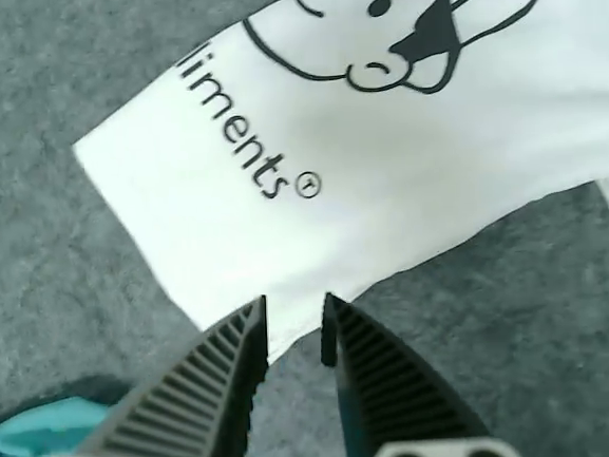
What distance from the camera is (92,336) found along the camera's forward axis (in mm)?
242

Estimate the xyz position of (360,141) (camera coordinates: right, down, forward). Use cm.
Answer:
(2.5, -3.9, 21.4)

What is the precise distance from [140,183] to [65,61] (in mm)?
73

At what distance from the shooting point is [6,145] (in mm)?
248

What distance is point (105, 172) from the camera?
0.785 ft

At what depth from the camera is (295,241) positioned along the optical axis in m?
0.22

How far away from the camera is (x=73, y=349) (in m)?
0.24

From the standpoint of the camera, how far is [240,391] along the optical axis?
10.0cm

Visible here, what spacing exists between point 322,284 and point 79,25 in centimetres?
17.6

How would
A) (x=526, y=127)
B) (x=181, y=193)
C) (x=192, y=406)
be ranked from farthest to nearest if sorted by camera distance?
(x=181, y=193)
(x=526, y=127)
(x=192, y=406)

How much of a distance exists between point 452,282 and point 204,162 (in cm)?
12.9

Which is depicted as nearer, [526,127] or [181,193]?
[526,127]

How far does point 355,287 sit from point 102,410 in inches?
5.31

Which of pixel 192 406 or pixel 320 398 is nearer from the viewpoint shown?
pixel 192 406

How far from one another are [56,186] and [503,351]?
23.0 centimetres

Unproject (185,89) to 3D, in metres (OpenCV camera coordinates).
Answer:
(-0.057, -0.067, 0.230)

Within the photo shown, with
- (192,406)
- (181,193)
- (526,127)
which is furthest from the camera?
(181,193)

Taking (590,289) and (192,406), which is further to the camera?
(590,289)

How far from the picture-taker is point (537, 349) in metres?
0.21

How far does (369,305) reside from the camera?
0.22m

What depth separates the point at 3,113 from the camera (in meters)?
0.25

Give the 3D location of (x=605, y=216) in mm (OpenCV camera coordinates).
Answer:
(127, -5, 203)

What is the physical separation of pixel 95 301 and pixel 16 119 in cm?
10.2
